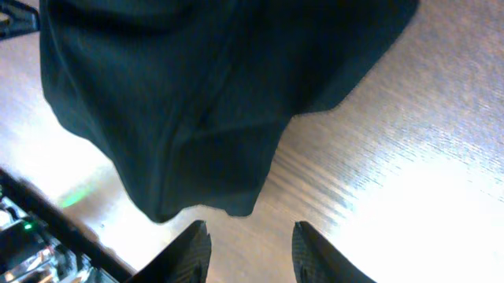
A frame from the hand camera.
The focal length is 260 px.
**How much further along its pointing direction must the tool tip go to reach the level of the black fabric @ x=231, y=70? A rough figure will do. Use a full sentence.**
In the gripper's forward direction, the gap from the tips to the black fabric @ x=231, y=70 measures 0.09 m.

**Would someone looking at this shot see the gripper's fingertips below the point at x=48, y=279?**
No.

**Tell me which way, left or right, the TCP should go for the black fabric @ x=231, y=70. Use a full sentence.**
For alignment with the black fabric @ x=231, y=70, the direction of travel is left.

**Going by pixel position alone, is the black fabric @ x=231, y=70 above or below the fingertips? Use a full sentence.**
The black fabric @ x=231, y=70 appears above the fingertips in the 2D image.

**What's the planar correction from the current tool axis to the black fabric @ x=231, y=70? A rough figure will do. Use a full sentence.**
To center the black fabric @ x=231, y=70 on the tool axis, the gripper moves 0.01 m to the left and 0.04 m up.

